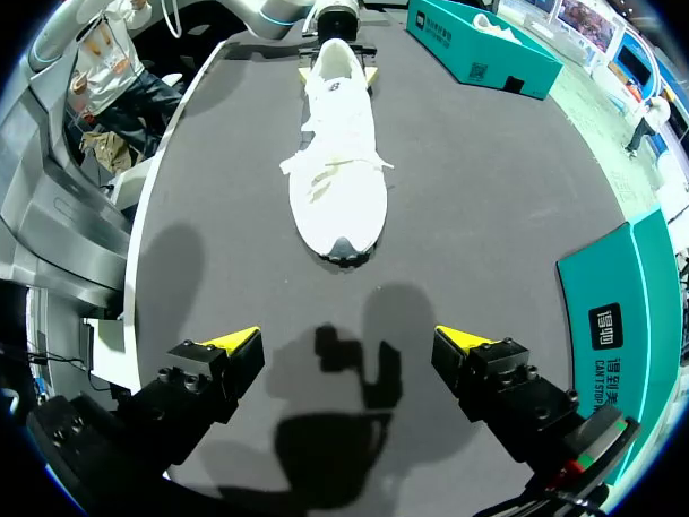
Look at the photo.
Q1. Let me check the distance from the point at <367, 260> to the shoe at <337, 155>. [millimeters] Number only.
A1. 114

Q2. Let me check the distance from the point at <330, 145> to the point at <226, 343>. [millimeters] Number only.
A2. 197

Q3. Let me check the distance from the point at <250, 361> to the point at <420, 291>. [millimeters] Number only.
A3. 193

Q4. Let me check the distance from the point at <261, 296> to the point at <283, 226>. [millimeters] Number only.
A4. 85

Q5. Let me know the depth of the shoe at <337, 155>. [millimeters] Number only.
A5. 216

